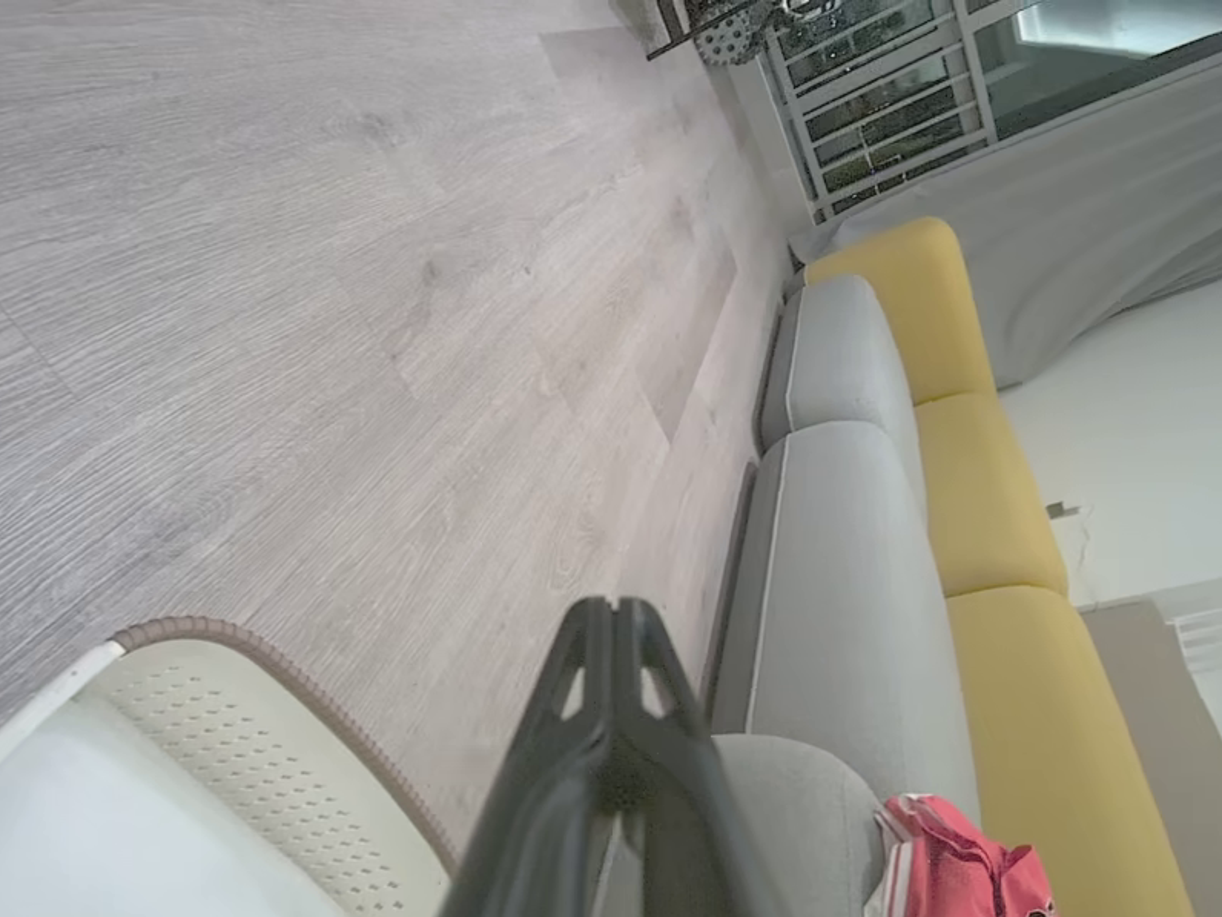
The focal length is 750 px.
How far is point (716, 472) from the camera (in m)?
1.71
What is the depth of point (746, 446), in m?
1.98
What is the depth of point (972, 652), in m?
1.87
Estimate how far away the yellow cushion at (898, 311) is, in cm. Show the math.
True size ≈ 67.0 cm
Endpoints: (874, 237), (928, 399)
Size in pixels = √((928 - 874)² + (399 - 237)²) = 171 px
Distance from the camera = focal length × true size / size in pixels = 750 × 67.0 / 171 = 293.9 cm
